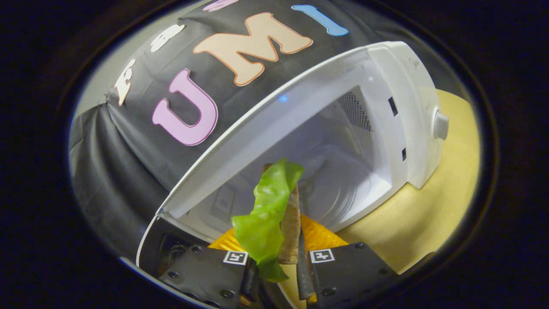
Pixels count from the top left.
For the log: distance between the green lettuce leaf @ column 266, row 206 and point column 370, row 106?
~13.5 centimeters
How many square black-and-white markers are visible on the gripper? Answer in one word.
Two
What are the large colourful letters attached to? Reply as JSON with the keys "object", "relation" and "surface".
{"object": "colourful letters", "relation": "on", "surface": "black cloth"}
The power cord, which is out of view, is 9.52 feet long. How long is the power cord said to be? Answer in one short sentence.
The power cord is 9.52 feet long.
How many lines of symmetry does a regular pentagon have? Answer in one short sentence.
A regular pentagon has five lines of symmetry.
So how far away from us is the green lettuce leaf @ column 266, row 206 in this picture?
It's roughly 9.0 centimeters from the lens.
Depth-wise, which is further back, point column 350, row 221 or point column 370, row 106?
Point column 350, row 221, I'd say.
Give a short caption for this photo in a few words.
Gripper holding a green leaf by a microwave
